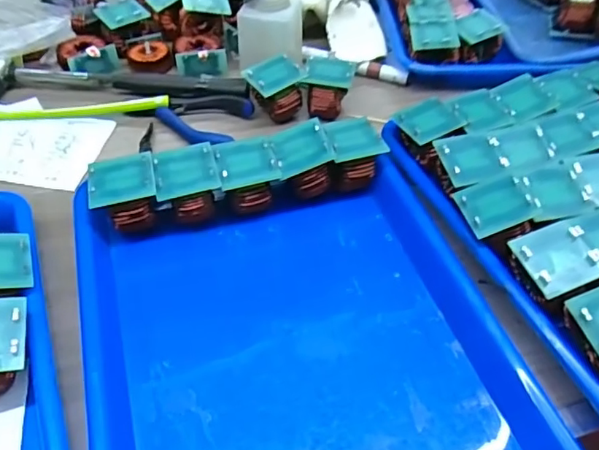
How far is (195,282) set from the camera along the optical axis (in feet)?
1.290

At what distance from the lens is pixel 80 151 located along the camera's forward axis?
1.628 ft

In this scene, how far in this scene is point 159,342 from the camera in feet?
1.175

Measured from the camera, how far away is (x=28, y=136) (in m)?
0.504

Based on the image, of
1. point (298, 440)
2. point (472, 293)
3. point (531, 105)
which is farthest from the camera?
point (531, 105)

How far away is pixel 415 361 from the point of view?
13.84 inches

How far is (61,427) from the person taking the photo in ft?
0.967

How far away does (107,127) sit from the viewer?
20.52 inches

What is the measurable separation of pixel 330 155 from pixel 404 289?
11.5 centimetres

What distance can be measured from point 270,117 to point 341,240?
0.560 ft

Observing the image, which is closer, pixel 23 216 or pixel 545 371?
pixel 545 371

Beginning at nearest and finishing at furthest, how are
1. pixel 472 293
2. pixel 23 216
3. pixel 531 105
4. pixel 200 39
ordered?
1. pixel 472 293
2. pixel 23 216
3. pixel 531 105
4. pixel 200 39

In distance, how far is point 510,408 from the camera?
32.3 cm

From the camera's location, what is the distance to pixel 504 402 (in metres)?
0.326

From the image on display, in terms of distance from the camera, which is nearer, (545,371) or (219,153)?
(545,371)

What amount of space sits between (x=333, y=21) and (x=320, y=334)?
0.391m

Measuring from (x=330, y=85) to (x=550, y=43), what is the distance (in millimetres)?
299

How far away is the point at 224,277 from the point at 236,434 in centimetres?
11.7

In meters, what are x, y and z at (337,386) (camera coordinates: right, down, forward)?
(0.024, 0.102, 0.341)

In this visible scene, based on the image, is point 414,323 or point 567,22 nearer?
point 414,323

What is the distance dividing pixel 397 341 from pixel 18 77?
45.7cm

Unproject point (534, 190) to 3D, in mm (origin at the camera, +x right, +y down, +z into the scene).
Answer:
(169, -25, 390)

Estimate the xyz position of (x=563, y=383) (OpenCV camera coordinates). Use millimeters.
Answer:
(165, 99, 338)
